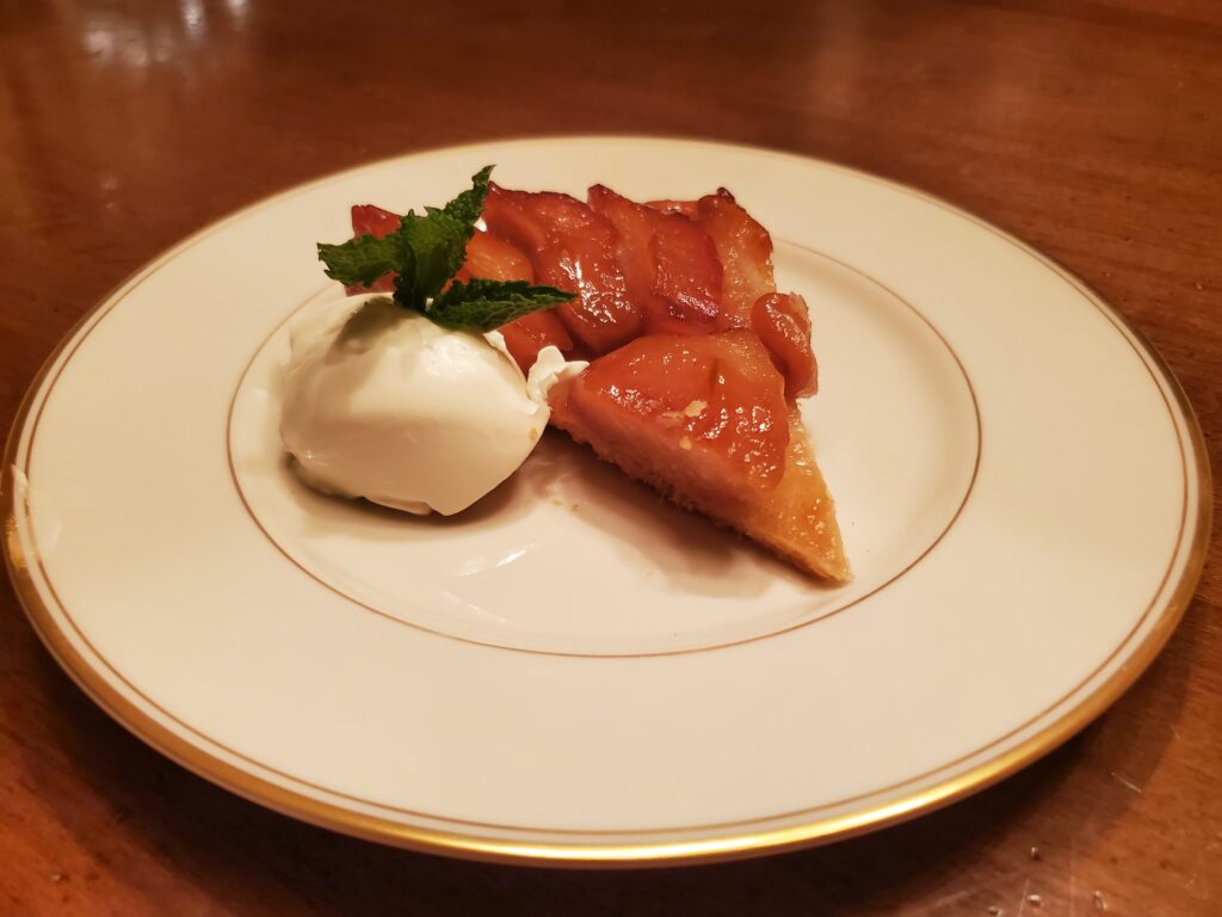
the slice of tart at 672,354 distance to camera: 28.9cm.
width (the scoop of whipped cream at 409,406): 5.1cm.
